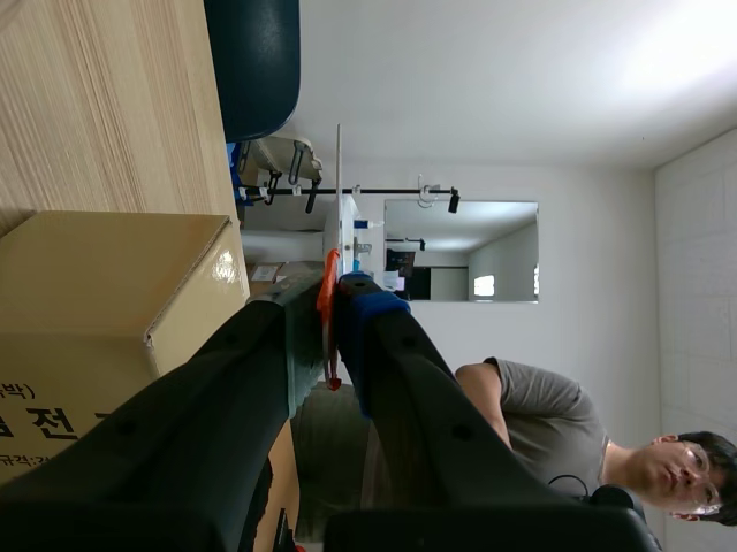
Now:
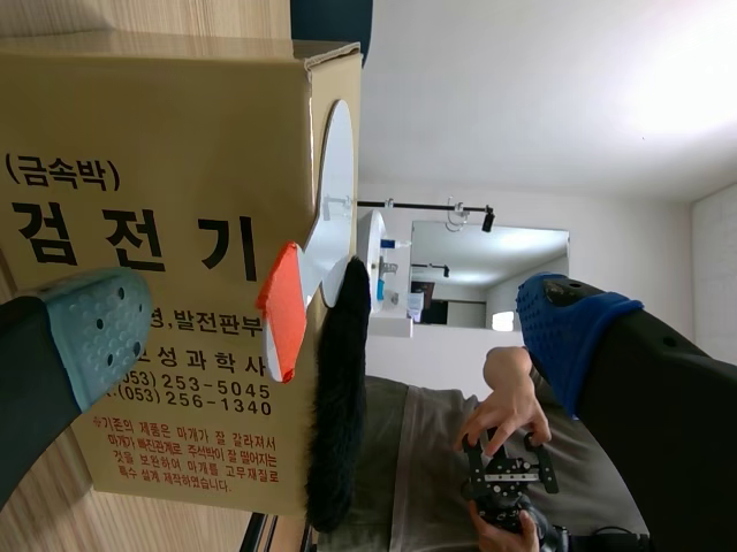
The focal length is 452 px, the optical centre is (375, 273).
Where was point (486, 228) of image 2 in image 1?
[452, 209]
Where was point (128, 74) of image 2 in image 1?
[30, 341]
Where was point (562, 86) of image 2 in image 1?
[519, 67]
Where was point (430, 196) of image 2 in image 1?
[401, 173]
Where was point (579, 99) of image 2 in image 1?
[537, 78]
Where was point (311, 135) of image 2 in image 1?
[160, 369]
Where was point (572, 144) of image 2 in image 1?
[535, 119]
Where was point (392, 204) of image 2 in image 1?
[359, 190]
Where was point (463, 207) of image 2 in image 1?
[429, 190]
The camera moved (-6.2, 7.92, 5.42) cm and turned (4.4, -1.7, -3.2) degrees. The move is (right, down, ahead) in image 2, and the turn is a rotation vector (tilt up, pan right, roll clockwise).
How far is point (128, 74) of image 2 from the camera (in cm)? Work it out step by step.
Match in image 1: (30, 341)
Lens distortion: small
With the camera's turn undone = (30, 341) rotated by (-4.4, 1.7, 3.2) degrees = (42, 356)
Parallax in y = 356 - 74 = 282 px
Pixels from centre = 356 - 273 = 83 px
Depth = (focal length · move down - pixels from centre · move ahead) / parallax = (452 · 7.92 - 83 · 5.42) / 282 = (3579.84 - 449.86) / 282 = 3129.98 / 282 = 11.1 cm
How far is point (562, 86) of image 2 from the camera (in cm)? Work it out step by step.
Match in image 1: (519, 67)
Lens distortion: small
With the camera's turn undone = (519, 67) rotated by (-4.4, 1.7, 3.2) degrees = (539, 114)
Parallax in y = 114 - 86 = 28 px
Pixels from centre = 114 - 273 = -159 px
Depth = (focal length · move down - pixels from centre · move ahead) / parallax = (452 · 7.92 - (-159) · 5.42) / 28 = (3579.84 - (-861.78)) / 28 = 4441.62 / 28 = 158.6 cm
